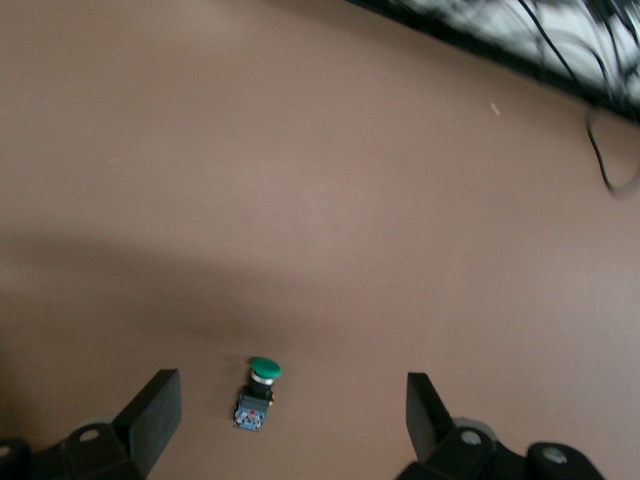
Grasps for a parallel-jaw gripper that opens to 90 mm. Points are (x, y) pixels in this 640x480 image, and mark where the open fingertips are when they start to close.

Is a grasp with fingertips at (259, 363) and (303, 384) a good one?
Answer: No

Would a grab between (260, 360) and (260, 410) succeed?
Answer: No

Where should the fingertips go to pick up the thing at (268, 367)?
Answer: [[233, 382], [281, 396]]

